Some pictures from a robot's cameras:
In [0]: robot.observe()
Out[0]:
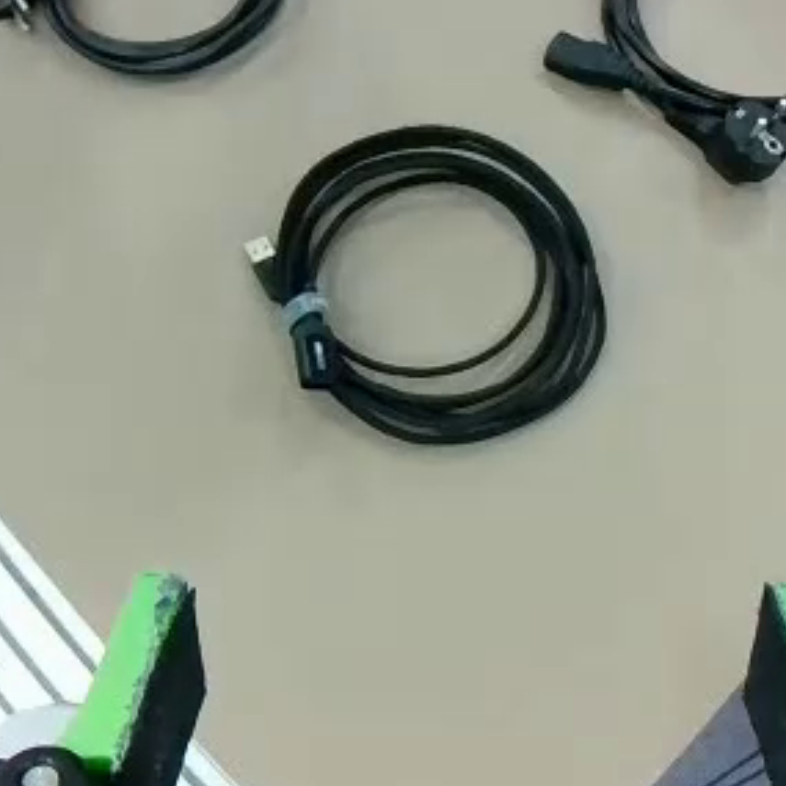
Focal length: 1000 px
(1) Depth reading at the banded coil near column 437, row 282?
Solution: Approx. 47.9 centimeters
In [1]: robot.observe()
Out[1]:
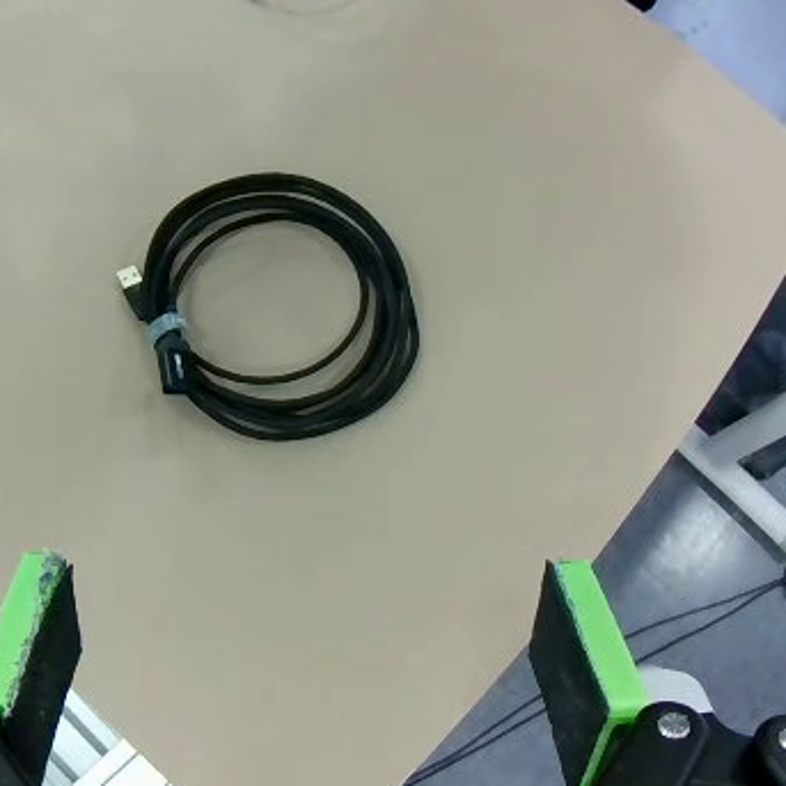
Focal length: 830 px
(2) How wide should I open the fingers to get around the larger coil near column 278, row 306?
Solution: Approx. 14.8 centimeters
